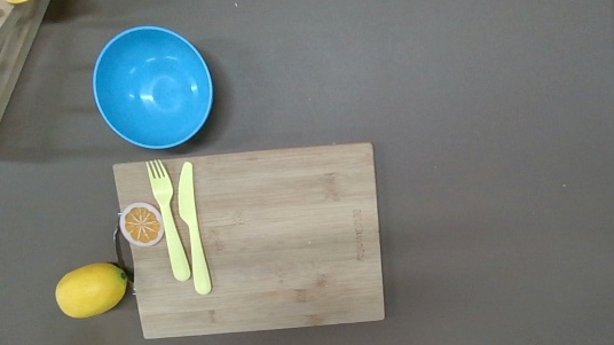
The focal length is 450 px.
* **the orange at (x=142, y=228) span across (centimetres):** 5.3
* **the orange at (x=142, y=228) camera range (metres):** 0.566
